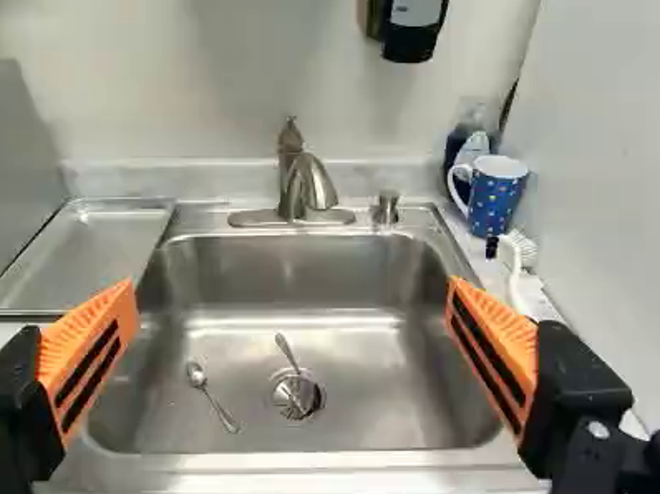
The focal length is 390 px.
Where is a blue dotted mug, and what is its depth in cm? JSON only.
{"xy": [496, 174], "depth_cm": 63.7}
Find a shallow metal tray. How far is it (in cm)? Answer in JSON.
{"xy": [98, 241], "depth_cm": 72.0}
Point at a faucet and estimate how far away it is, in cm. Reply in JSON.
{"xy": [309, 199], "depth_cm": 52.9}
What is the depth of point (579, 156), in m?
0.534
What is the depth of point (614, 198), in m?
0.473
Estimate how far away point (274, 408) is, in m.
0.676
